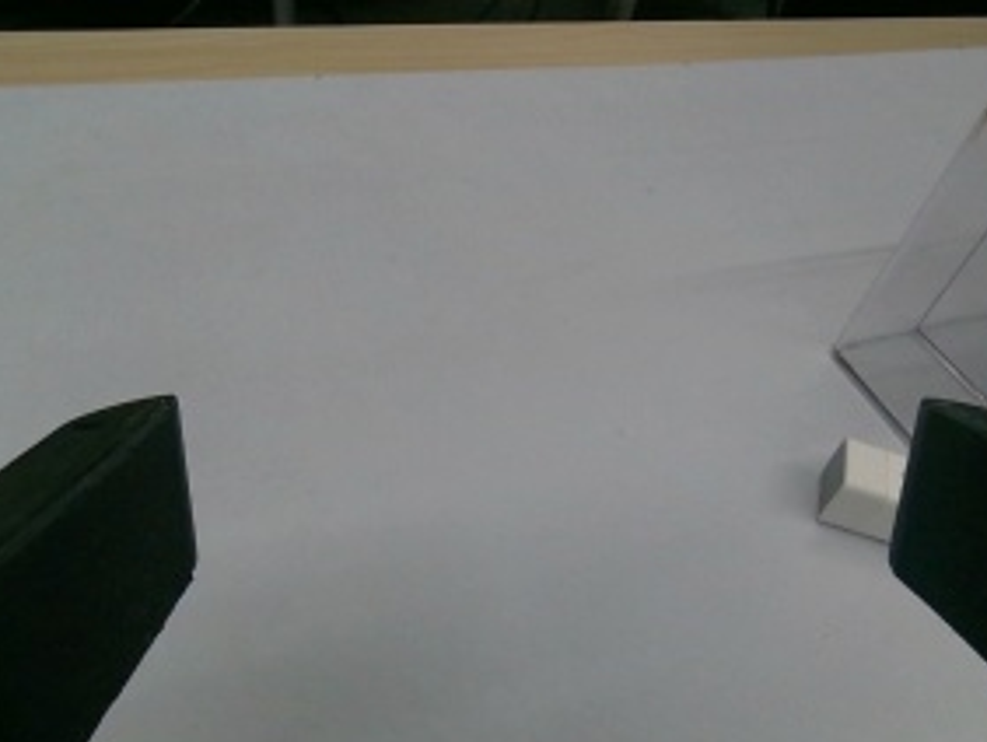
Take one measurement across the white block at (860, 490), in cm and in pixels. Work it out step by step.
True size ≈ 2.4 cm
Edge pixels: (847, 529), (874, 450)
Size in the image = sqrt((874 - 847)^2 + (529 - 450)^2) = 83 px
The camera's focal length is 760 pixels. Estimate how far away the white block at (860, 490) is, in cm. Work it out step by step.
Depth = focal length * true size / size in the image = 760 * 2.4 / 83 = 22.0 cm
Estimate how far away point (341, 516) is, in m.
0.206
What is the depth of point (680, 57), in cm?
46.1
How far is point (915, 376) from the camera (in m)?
0.258
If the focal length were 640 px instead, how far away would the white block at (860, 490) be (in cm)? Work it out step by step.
Depth = focal length * true size / size in the image = 640 * 2.4 / 83 = 18.5 cm
